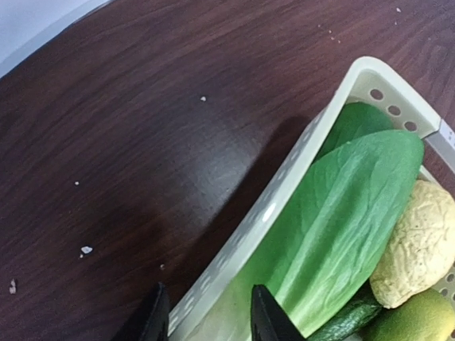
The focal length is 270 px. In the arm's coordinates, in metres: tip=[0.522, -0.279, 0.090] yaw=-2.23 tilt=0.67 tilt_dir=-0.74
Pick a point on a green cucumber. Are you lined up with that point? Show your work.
Green cucumber: at (363, 308)
Going straight down, the gripper lands at: (210, 296)
Gap right in the picture ≈ 0.101 m
Gap up in the picture ≈ -0.032 m
Picture right, in the arm's axes = (cos(yaw), sin(yaw)) = (cos(-2.23), sin(-2.23)) = (-0.612, -0.790)
Picture up, in the arm's axes = (-sin(yaw), cos(yaw)) = (0.790, -0.612)
Move = gap right · picture right + gap up · picture up = 0.101 · (-0.612, -0.790) + (-0.032) · (0.790, -0.612) = (-0.087, -0.060) m
Goal = tip + move = (0.522, -0.279) + (-0.087, -0.060) = (0.435, -0.339) m
Distance to move = √((-0.087)² + (-0.060)²) = 0.106 m
Lined up (within 0.02 m)? 0.106 ≥ 0.02, so no
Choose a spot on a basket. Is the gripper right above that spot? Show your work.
Basket: at (371, 82)
Going straight down, the gripper lands at: (210, 296)
Gap right in the picture ≈ 0.087 m
Gap up in the picture ≈ 0.099 m
Picture right, in the arm's axes = (cos(yaw), sin(yaw)) = (cos(-2.23), sin(-2.23)) = (-0.612, -0.790)
Picture up, in the arm's axes = (-sin(yaw), cos(yaw)) = (0.790, -0.612)
Move = gap right · picture right + gap up · picture up = 0.087 · (-0.612, -0.790) + 0.099 · (0.790, -0.612) = (0.025, -0.129) m
Goal = tip + move = (0.522, -0.279) + (0.025, -0.129) = (0.547, -0.408) m
Distance to move = √(0.025² + (-0.129)²) = 0.131 m
Lined up (within 0.02 m)? 0.131 ≥ 0.02, so no
